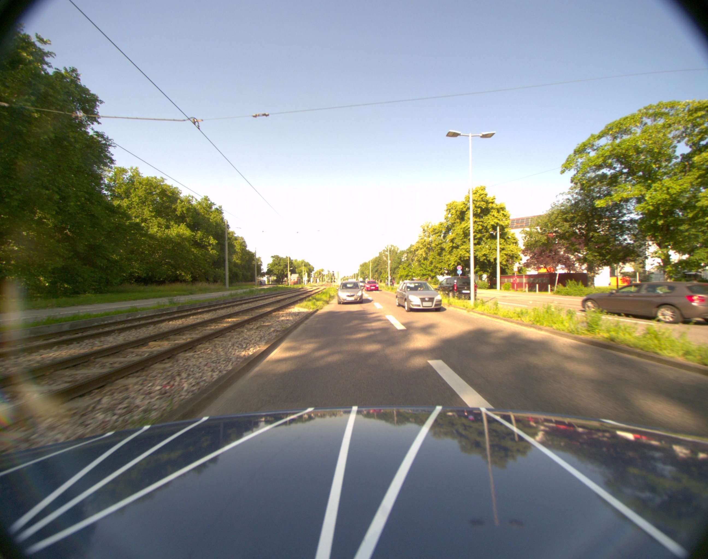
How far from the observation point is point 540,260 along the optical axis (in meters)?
44.1

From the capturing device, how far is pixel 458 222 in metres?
52.4

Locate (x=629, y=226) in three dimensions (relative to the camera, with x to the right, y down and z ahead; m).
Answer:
(21.09, -4.30, 19.15)

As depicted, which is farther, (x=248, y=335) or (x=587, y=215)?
(x=587, y=215)

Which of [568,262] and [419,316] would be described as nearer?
[419,316]

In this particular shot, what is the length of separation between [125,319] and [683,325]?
20.9m

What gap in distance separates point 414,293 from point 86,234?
2681cm

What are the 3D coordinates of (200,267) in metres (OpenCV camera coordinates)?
(-29.08, -2.79, 46.77)

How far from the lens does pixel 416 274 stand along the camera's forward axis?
62967 mm

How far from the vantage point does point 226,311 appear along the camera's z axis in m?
13.2

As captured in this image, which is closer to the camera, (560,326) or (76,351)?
(76,351)

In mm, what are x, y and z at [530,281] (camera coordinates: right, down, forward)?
(23414, -125, 33325)

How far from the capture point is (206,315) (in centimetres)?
1141

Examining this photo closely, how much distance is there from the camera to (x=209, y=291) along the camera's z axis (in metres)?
28.0

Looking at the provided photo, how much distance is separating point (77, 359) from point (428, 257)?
66.2 meters

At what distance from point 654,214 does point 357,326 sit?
65.5 ft

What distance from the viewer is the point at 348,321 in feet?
33.9

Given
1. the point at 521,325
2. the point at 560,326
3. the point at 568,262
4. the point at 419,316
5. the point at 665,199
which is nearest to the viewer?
the point at 560,326

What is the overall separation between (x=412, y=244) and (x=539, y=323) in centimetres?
6749

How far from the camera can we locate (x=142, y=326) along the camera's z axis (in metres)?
9.24

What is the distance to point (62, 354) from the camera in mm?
5541

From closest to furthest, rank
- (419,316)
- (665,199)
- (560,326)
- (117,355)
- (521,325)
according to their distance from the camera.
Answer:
(117,355) → (560,326) → (521,325) → (419,316) → (665,199)

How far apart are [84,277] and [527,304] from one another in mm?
33432
